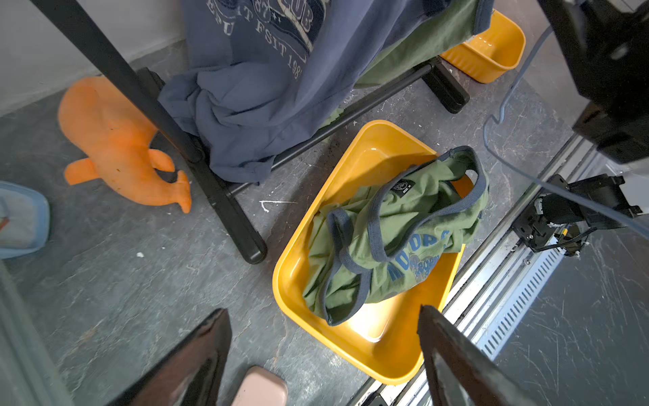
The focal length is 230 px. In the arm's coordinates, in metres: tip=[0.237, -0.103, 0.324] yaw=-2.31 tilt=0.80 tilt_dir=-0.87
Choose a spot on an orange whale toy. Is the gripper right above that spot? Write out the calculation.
Orange whale toy: at (116, 140)
Where the gripper would land: (299, 287)
Gap right in the picture: about -0.278 m
Gap up in the picture: about 0.193 m
Picture right, in the arm's axes = (cos(yaw), sin(yaw)) = (cos(-2.31), sin(-2.31)) = (-0.674, -0.739)
Picture up, in the arm's axes = (-sin(yaw), cos(yaw)) = (0.739, -0.674)
Move = gap right * picture right + gap up * picture up = -0.278 * (-0.674, -0.739) + 0.193 * (0.739, -0.674) = (0.330, 0.075) m
New position = tip + move = (0.237, -0.103) + (0.330, 0.075) = (0.567, -0.028) m
Length of the move = sqrt(0.330^2 + 0.075^2) = 0.338 m
Lined up (within 0.02 m)? 0.338 >= 0.02, so no
